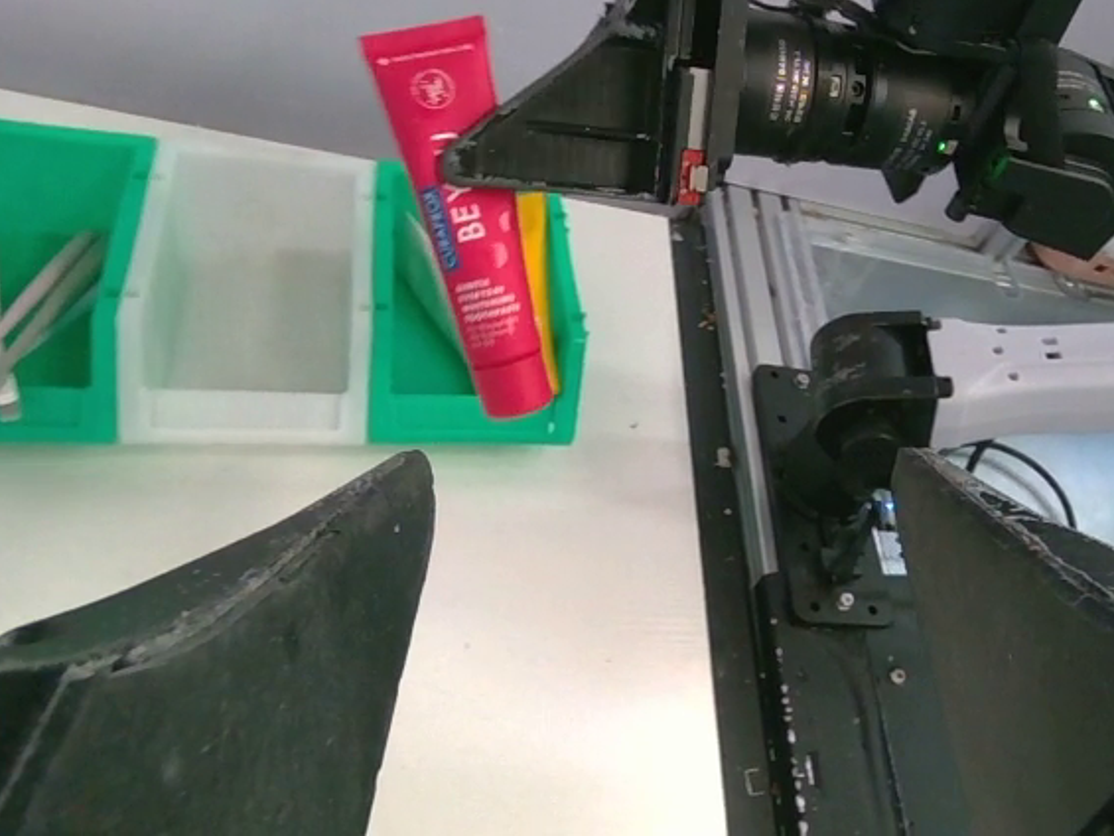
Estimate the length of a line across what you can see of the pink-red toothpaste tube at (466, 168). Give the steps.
Physical size ≈ 14.5 cm
Edges: (419, 26), (546, 405)
Size in the image = √((546 − 419)² + (405 − 26)²) = 400 px
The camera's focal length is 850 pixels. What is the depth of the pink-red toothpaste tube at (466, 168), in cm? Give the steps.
Depth = focal length × physical size ÷ size in the image = 850 × 14.5 ÷ 400 = 30.8 cm
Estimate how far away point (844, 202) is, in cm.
79.8
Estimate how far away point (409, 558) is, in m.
0.134
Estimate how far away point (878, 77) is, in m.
0.321
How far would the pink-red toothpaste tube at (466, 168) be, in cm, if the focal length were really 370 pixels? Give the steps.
Depth = focal length × physical size ÷ size in the image = 370 × 14.5 ÷ 400 = 13.4 cm
